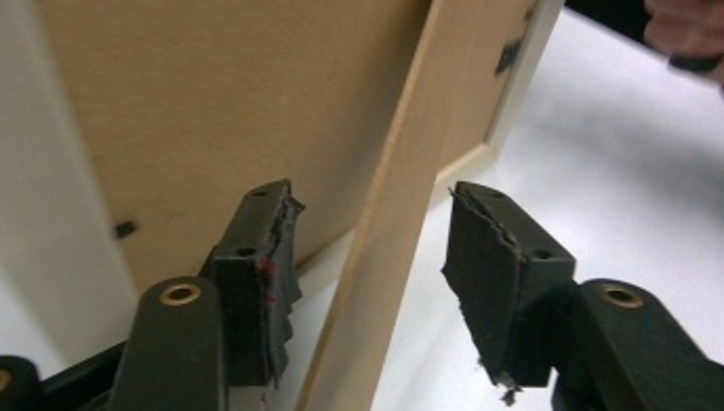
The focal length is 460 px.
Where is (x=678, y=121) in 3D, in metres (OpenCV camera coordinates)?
(0.261, -0.070, 0.394)

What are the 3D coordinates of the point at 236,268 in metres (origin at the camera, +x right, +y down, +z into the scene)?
(-0.020, 0.010, 0.072)

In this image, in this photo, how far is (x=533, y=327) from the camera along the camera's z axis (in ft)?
0.248

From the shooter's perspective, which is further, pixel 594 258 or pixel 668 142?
pixel 668 142

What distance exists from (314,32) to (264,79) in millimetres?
23

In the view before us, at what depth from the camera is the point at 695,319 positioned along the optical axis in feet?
0.859

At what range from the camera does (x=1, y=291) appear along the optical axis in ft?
0.579

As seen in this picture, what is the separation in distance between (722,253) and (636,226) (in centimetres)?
5.8

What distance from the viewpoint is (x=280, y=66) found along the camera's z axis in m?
0.137

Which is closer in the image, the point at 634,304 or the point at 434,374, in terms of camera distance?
the point at 634,304

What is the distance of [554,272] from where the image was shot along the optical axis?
72mm

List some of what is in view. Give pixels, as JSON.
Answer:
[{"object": "stand", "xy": [390, 213]}]

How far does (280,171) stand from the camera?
162 mm

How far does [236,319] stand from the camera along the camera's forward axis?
0.073 m

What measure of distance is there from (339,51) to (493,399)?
0.159 m

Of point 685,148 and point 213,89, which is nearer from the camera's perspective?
point 213,89

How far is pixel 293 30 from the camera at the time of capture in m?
0.135
